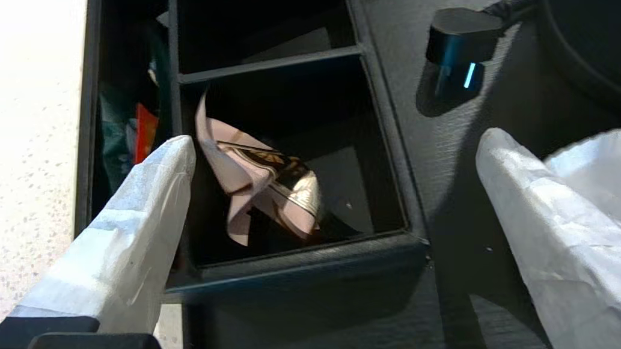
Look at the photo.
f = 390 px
Is the black compartmented box near (x=288, y=259) more distant from the camera than 59 mm?
[A] No
[B] Yes
-> B
the depth at the point at (x=38, y=224)?
[A] 289 mm
[B] 1011 mm
[C] 438 mm
[D] 666 mm
-> A
The crumpled pale pink tea sachet near (x=253, y=181) or the point at (x=537, y=197): which one is farther away from the camera?
[A] the point at (x=537, y=197)
[B] the crumpled pale pink tea sachet near (x=253, y=181)
-> B
Which is more close to camera, the point at (x=13, y=51) or the point at (x=243, y=119)?
[A] the point at (x=13, y=51)
[B] the point at (x=243, y=119)
-> B
please estimate depth for the point at (x=452, y=178)
[A] 443 mm
[B] 203 mm
-> B
Please tell me the depth of the point at (x=510, y=312) as seen from the camera.
[A] 86 mm
[B] 177 mm
[C] 20 mm
[D] 42 mm
-> B
Say the depth of the point at (x=184, y=156).
[A] 59 mm
[B] 129 mm
-> B
Distance, the crumpled pale pink tea sachet near (x=253, y=181) to the black compartmented box near (x=288, y=259)?
[A] 50 mm
[B] 35 mm
-> B
